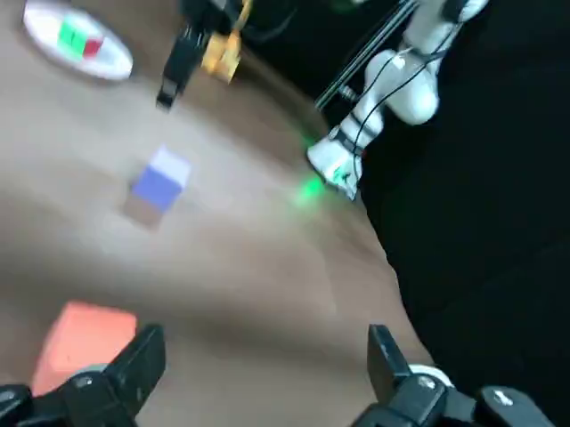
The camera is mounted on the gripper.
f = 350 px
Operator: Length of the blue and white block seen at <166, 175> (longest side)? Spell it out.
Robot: three inches
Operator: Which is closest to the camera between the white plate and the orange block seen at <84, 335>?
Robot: the orange block
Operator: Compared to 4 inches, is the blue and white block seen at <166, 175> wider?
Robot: no
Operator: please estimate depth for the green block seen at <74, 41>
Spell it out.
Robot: twenty-four inches
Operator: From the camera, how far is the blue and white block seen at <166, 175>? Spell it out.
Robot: twenty inches
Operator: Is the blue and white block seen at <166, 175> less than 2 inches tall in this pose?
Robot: no
